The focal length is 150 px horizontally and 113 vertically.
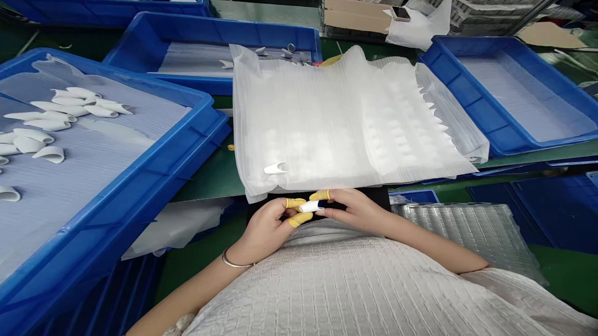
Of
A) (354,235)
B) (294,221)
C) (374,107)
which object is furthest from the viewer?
(374,107)

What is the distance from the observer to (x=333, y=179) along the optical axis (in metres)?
0.250

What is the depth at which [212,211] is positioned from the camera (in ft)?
2.447

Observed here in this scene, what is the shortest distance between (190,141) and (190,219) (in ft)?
2.100

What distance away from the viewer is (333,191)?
223 mm

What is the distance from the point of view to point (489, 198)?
1073 mm

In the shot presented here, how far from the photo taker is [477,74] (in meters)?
0.461

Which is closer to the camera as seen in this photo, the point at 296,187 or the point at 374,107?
the point at 296,187

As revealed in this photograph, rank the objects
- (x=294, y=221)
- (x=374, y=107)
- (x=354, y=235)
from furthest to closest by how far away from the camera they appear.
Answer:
1. (x=374, y=107)
2. (x=354, y=235)
3. (x=294, y=221)

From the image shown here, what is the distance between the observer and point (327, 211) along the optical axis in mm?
237

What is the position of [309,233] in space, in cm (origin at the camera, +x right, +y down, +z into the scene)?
(2.3, 17.6, 29.8)

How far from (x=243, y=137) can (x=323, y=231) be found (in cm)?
27.9

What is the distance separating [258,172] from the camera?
10.34 inches

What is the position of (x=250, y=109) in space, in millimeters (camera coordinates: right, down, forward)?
(-89, -149, 306)

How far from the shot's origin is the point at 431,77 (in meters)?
0.342

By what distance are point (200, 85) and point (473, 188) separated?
1987 mm

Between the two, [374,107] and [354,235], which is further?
[374,107]

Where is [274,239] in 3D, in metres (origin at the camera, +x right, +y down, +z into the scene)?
(-0.033, 0.136, 0.219)

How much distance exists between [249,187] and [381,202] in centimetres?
35.5

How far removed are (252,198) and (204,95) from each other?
0.907 feet

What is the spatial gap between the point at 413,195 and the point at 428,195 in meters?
0.080

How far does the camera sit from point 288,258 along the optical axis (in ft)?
0.644
